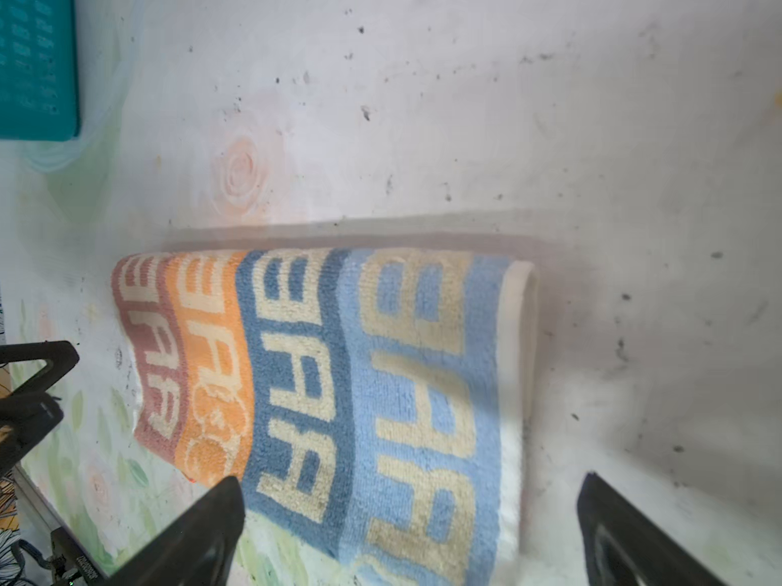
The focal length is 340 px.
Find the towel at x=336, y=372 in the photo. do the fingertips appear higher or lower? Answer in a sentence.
The fingertips are lower in the photo.
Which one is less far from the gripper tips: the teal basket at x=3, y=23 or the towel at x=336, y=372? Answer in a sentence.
Of the towel at x=336, y=372 and the teal basket at x=3, y=23, the fingertips are closer to the towel.
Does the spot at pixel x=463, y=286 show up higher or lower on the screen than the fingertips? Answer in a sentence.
The spot at pixel x=463, y=286 is higher in the photo.
